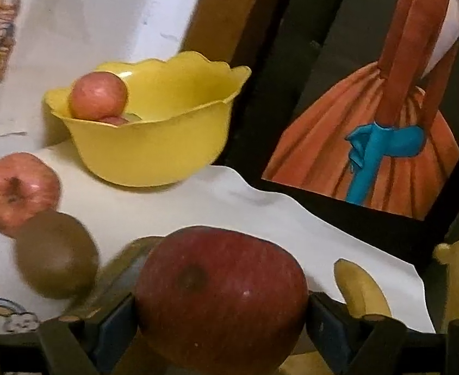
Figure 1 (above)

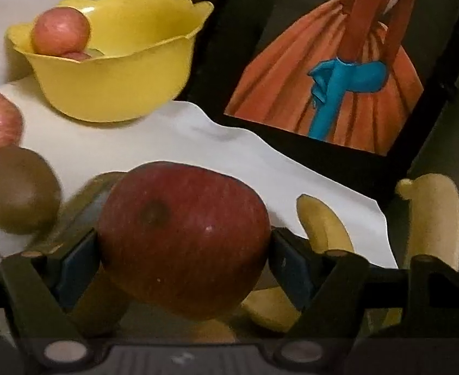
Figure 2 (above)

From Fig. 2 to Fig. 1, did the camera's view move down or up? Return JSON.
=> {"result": "up"}
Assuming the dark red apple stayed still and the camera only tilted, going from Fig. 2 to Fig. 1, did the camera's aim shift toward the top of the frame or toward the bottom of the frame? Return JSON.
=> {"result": "toward the top of the frame"}
